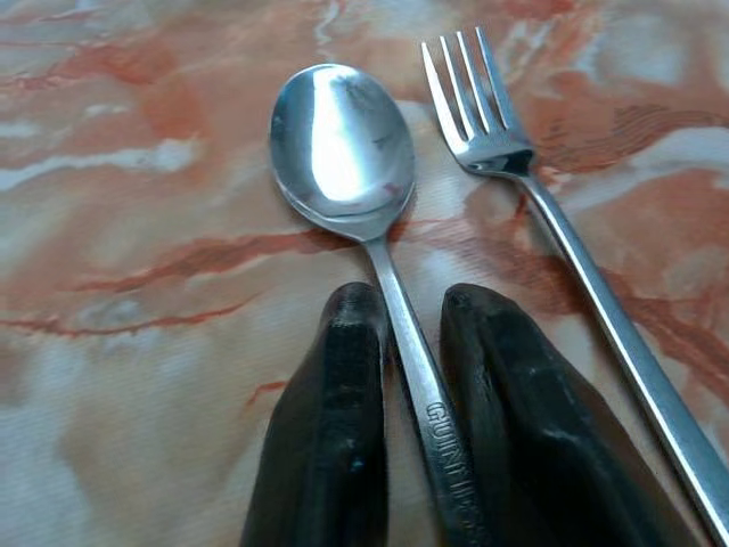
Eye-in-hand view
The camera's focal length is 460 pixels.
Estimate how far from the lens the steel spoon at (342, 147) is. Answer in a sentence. The steel spoon at (342, 147) is at a depth of 5.4 inches.
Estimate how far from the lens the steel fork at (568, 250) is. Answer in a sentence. The steel fork at (568, 250) is at a depth of 4.4 inches.
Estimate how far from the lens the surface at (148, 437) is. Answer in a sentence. The surface at (148, 437) is at a depth of 4.0 inches.
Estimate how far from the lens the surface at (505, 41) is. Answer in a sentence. The surface at (505, 41) is at a depth of 6.8 inches.
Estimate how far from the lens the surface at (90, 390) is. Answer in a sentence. The surface at (90, 390) is at a depth of 4.3 inches.
